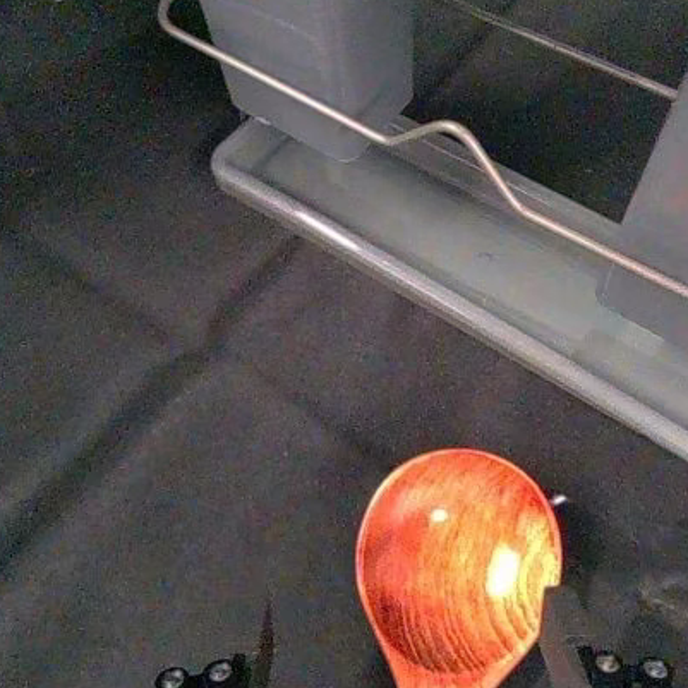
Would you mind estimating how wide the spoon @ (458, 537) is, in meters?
0.059
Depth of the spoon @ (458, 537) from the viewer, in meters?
0.209
